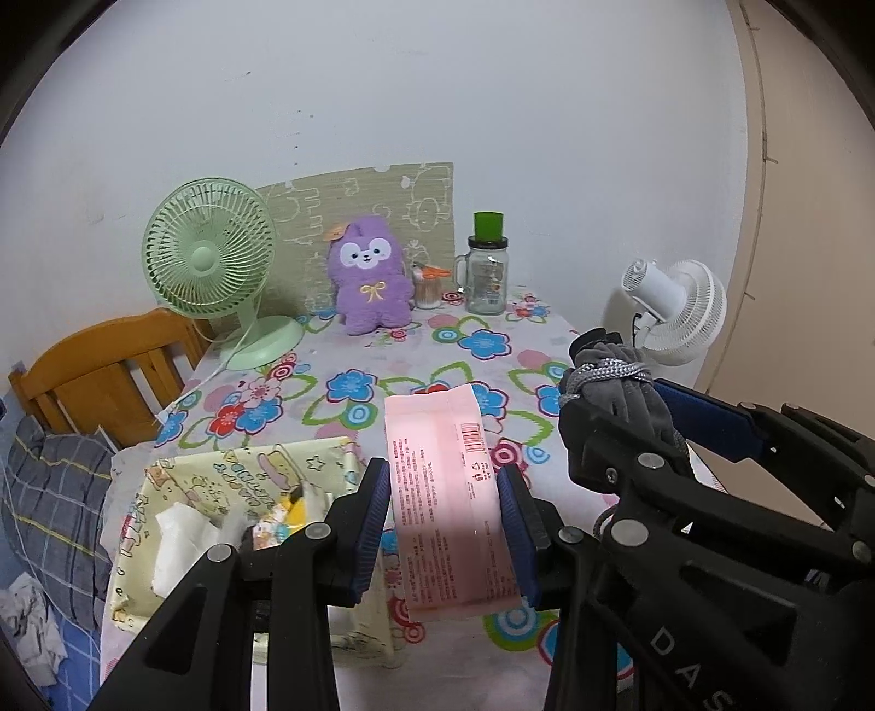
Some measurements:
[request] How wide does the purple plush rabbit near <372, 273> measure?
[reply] Best guess: 0.133 metres.
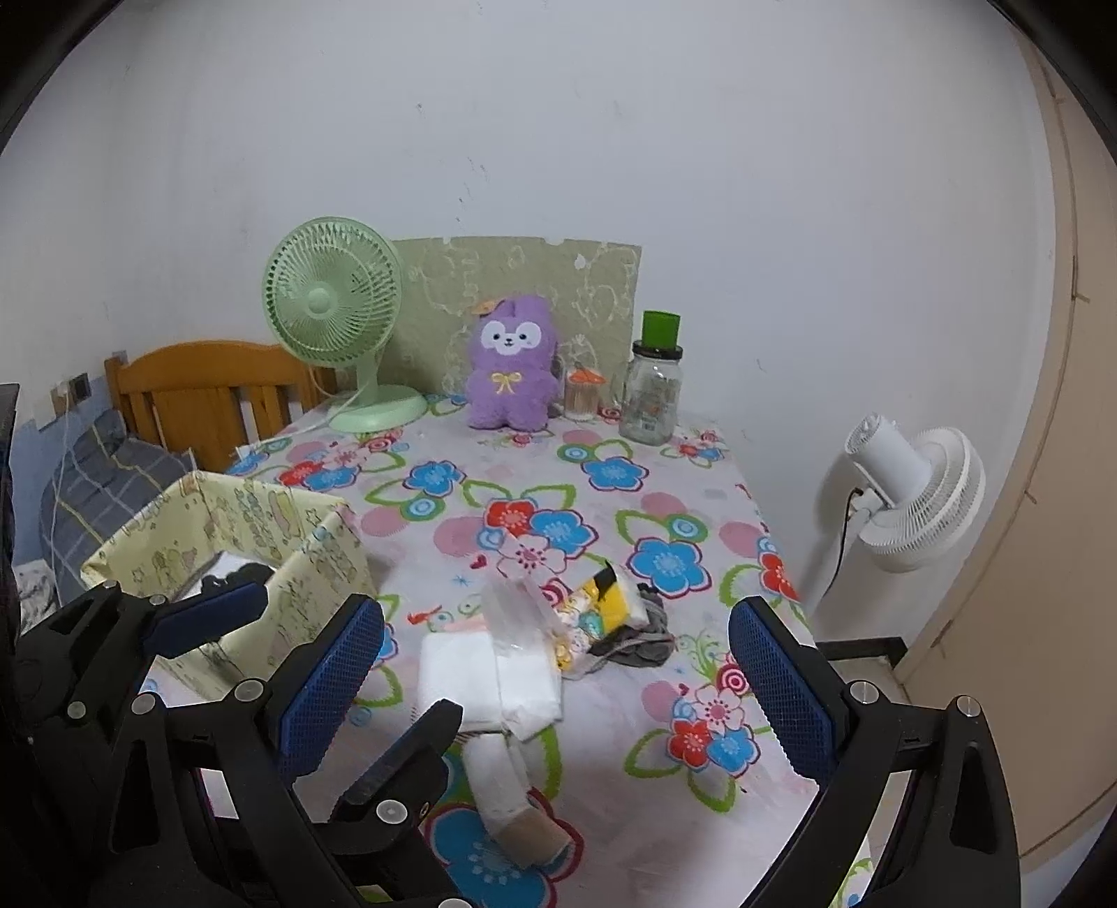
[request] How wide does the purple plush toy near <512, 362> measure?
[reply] Best guess: 0.121 metres.
